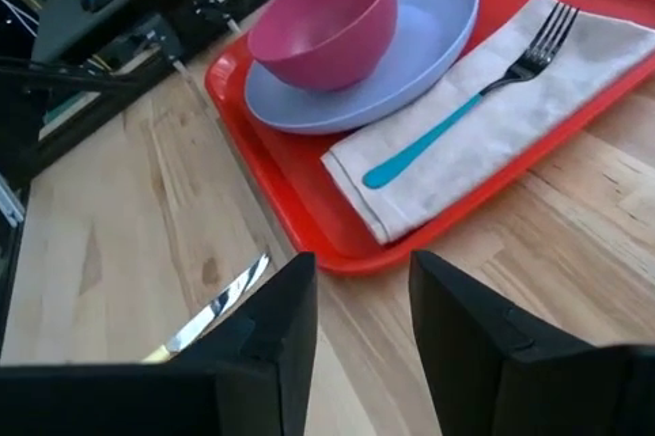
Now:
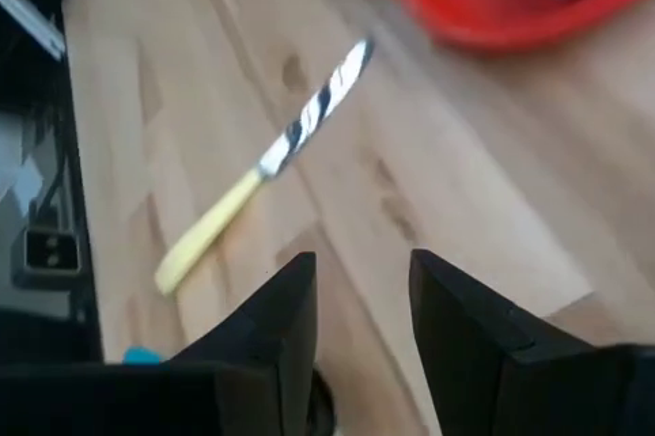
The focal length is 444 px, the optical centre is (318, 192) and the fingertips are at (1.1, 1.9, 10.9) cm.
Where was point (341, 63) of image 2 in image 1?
[244, 271]
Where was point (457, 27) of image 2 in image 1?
[318, 257]
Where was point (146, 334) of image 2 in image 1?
out of view
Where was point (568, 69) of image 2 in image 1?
[383, 292]
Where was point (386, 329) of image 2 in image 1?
out of view
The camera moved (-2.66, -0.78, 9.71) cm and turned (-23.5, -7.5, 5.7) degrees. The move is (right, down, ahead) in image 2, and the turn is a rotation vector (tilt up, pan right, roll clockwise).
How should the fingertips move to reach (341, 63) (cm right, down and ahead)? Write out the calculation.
Same point in image 1: (244, 271)
Lens distortion: small
With the camera's turn undone = (244, 271) rotated by (23.5, 7.5, -5.7) degrees = (302, 90)
Parallax in x = 302 - 341 = -39 px
Pixels from centre = 302 - 318 = -16 px
Depth = (focal length · move right - pixels from centre · move ahead) / parallax = (444 · (-2.66) - (-16) · 9.71) / (-39) = (-1181.04 - (-155.36)) / (-39) = -1025.68 / (-39) = 26.3 cm
Right of the camera = (x - centre x) · depth / focal length = (341 - 318) · 26.3 / 444 = 1.4 cm
Down from the camera = (y - centre y) · depth / focal length = (63 - 192) · 26.3 / 444 = -7.6 cm
From the fingertips = (right, down, depth) - fingertips = (1.4, -7.6, 26.3) - (1.1, 1.9, 10.9) = (0.3, -9.5, 15.4) cm
Between the fingers? no
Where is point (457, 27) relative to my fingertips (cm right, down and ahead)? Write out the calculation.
Same point in image 1: (318, 257)
Lens distortion: small
With the camera's turn undone = (318, 257) rotated by (23.5, 7.5, -5.7) degrees = (375, 68)
Parallax in x = 375 - 457 = -82 px
Pixels from centre = 375 - 318 = 57 px
Depth = (focal length · move right - pixels from centre · move ahead) / parallax = (444 · (-2.66) - 57 · 9.71) / (-82) = (-1181.04 - 553.47) / (-82) = -1734.51 / (-82) = 21.2 cm
Right of the camera = (x - centre x) · depth / focal length = (457 - 318) · 21.2 / 444 = 6.6 cm
Down from the camera = (y - centre y) · depth / focal length = (27 - 192) · 21.2 / 444 = -7.9 cm
From the fingertips = (right, down, depth) - fingertips = (6.6, -7.9, 21.2) - (1.1, 1.9, 10.9) = (5.5, -9.8, 10.3) cm
Between the fingers? no
